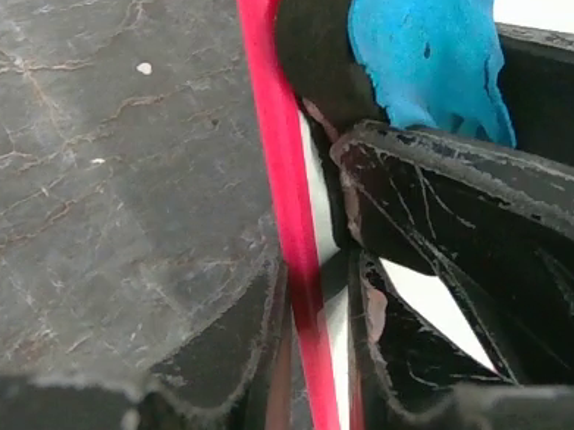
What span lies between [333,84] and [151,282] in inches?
8.39

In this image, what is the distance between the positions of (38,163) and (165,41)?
0.300 ft

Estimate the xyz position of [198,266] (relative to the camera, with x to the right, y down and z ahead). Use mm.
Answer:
(-41, 24, 301)

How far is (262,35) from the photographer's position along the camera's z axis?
99mm

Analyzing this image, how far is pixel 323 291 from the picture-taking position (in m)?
0.111

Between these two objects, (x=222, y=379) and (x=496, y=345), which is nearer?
(x=222, y=379)

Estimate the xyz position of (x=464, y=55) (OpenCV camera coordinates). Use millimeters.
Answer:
(28, -25, 98)

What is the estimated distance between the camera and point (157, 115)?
0.310 metres

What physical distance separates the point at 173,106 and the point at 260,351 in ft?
0.803

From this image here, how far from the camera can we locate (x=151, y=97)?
0.311m

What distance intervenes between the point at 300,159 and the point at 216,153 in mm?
213

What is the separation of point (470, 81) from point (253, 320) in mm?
51

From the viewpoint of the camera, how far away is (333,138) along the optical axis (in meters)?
0.108

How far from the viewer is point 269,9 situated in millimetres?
96

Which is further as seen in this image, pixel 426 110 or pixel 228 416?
pixel 426 110

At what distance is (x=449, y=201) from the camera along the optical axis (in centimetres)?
9.4

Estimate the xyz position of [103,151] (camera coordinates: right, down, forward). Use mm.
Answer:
(-82, -29, 291)

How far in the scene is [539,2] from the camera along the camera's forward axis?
193 mm

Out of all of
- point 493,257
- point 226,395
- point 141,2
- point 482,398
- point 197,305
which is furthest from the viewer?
point 141,2

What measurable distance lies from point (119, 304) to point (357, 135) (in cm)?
20.3

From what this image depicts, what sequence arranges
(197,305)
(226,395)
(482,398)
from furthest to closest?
1. (197,305)
2. (226,395)
3. (482,398)

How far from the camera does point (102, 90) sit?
0.299m

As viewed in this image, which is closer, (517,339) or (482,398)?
(482,398)
